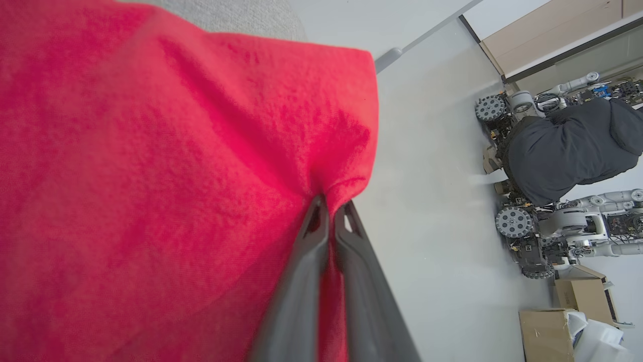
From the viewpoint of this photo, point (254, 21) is 9 in away.
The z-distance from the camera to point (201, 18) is 7 in.
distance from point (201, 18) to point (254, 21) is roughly 2 in
